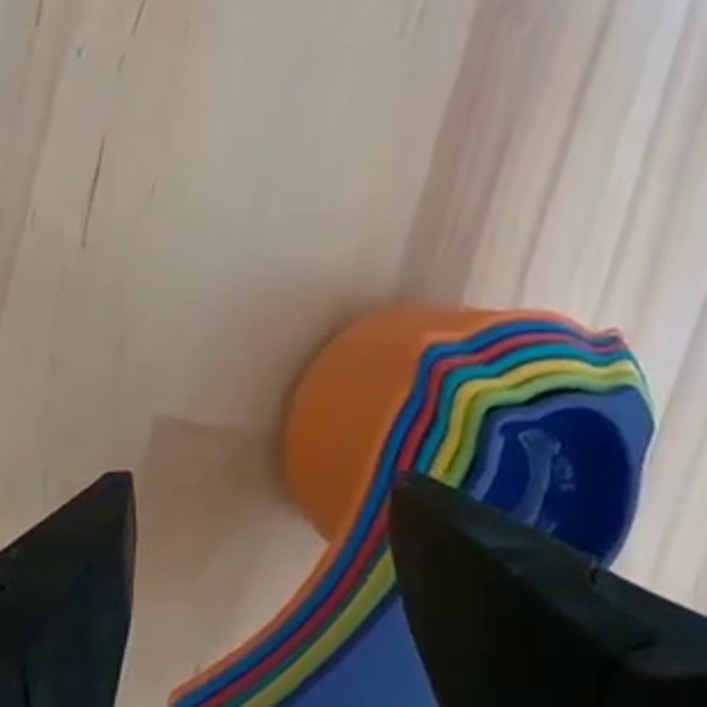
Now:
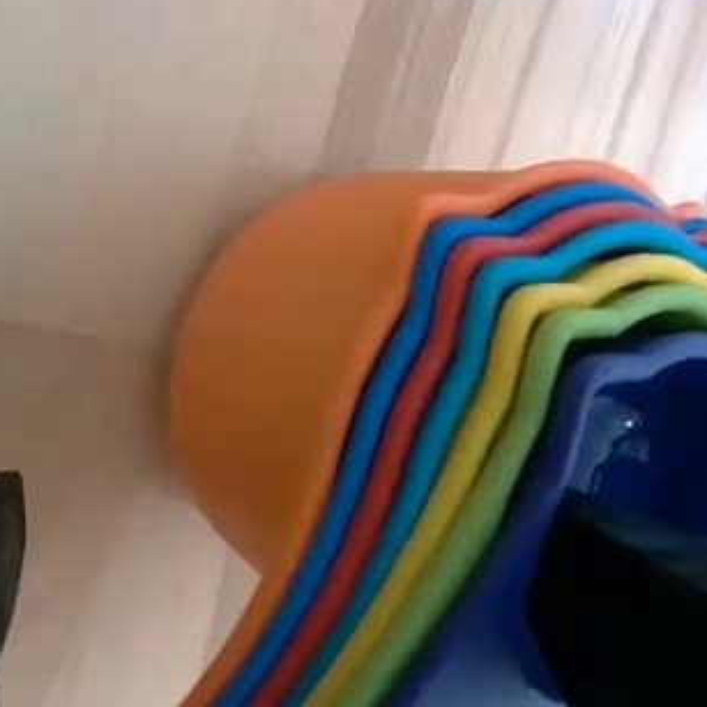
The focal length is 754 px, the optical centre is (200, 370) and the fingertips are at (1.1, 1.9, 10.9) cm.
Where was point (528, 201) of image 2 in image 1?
[485, 334]
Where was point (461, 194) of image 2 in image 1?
[445, 332]
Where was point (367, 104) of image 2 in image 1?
[426, 248]
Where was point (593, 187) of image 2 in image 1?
[528, 324]
